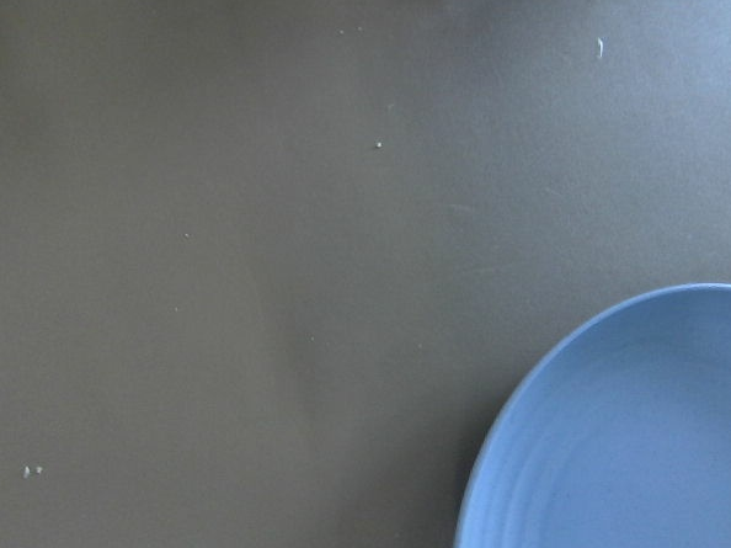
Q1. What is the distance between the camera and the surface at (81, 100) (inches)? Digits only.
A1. 8.6

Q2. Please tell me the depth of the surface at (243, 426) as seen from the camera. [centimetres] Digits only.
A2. 21.2

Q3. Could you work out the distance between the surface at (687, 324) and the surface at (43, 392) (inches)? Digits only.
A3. 9.8

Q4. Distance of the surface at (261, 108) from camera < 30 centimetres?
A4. Yes

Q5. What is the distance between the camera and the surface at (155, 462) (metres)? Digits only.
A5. 0.203

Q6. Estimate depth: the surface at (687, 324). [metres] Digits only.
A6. 0.236

